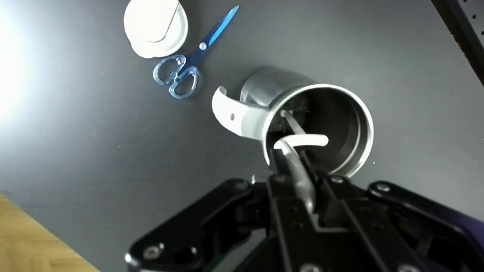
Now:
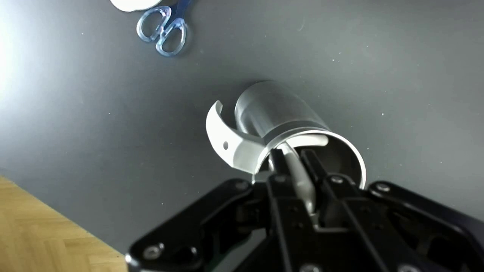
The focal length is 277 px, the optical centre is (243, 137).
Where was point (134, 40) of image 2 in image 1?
[149, 82]
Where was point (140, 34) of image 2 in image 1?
[156, 78]
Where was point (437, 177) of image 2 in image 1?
hidden
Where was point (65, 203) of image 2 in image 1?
[65, 229]
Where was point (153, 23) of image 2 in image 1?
[169, 69]
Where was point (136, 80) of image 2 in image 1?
[147, 118]
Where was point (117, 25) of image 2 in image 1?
[135, 68]
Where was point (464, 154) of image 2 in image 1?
[450, 204]
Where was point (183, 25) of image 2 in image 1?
[195, 72]
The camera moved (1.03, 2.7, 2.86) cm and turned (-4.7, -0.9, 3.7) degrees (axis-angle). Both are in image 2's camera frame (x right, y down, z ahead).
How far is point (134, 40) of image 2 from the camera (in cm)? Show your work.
Same point in image 1: (149, 82)
Lens distortion: small
Without the rotation = (149, 82) rotated by (4.7, 0.9, -3.7) degrees = (148, 65)
Parallax in y = 65 - 40 = 25 px
Pixels from centre = 65 - 137 = -72 px
Depth = (focal length · move down - pixels from centre · move ahead) / parallax = (277 · 2.7 - (-72) · 2.86) / 25 = (747.9 - (-205.92)) / 25 = 953.82 / 25 = 38.2 cm
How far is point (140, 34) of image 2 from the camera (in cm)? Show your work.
Same point in image 1: (156, 78)
Lens distortion: small
Without the rotation = (156, 78) rotated by (4.7, 0.9, -3.7) degrees = (155, 60)
Parallax in y = 60 - 34 = 26 px
Pixels from centre = 60 - 137 = -77 px
Depth = (focal length · move down - pixels from centre · move ahead) / parallax = (277 · 2.7 - (-77) · 2.86) / 26 = (747.9 - (-220.22)) / 26 = 968.12 / 26 = 37.2 cm
